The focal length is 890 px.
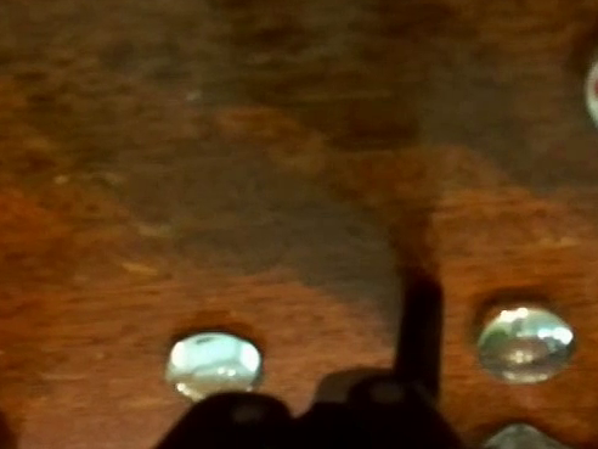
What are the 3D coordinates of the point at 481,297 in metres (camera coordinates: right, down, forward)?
(0.034, 0.014, 0.162)

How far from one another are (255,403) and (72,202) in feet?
0.170

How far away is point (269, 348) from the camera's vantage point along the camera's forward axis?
17.4 centimetres

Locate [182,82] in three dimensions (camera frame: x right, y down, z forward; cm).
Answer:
(-1.7, -2.1, 13.3)

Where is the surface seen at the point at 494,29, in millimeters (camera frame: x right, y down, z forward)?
(28, -27, 124)

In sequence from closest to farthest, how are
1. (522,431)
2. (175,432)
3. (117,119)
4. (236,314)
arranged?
(175,432) → (117,119) → (236,314) → (522,431)

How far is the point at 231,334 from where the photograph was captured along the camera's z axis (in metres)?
0.171

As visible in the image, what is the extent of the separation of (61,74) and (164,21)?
1.8 centimetres

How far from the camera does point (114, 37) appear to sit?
0.422 ft

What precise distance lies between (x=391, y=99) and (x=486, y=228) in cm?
3.1

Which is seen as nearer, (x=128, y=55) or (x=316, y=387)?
(x=128, y=55)

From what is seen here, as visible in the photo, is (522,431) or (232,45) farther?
(522,431)

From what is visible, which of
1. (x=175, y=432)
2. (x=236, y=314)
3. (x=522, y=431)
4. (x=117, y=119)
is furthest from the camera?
(x=522, y=431)

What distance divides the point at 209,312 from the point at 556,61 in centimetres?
7.8

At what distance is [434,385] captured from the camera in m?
0.131

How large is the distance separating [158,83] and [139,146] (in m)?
0.012

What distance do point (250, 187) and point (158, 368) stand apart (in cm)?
5.2

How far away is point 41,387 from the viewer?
185 mm

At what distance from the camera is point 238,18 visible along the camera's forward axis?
0.411 ft

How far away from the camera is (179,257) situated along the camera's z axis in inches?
6.21

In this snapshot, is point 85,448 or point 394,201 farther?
point 85,448

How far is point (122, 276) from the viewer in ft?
0.531

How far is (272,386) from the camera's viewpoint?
0.182m
